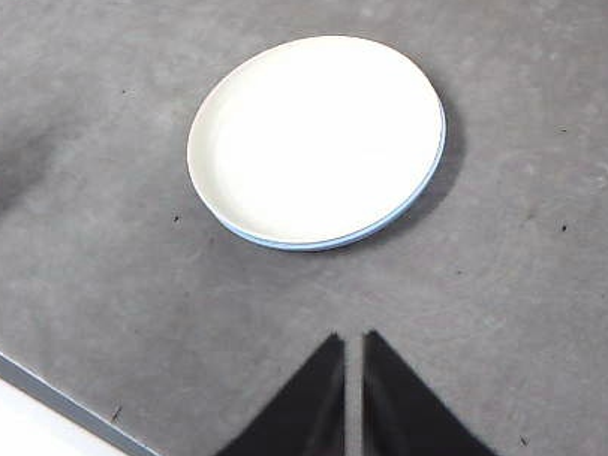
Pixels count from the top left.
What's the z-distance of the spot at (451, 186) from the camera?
~49.6 centimetres
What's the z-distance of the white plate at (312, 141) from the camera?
~54.4 centimetres
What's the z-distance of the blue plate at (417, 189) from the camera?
~47.3 centimetres
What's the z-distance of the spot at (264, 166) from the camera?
~54.3 centimetres
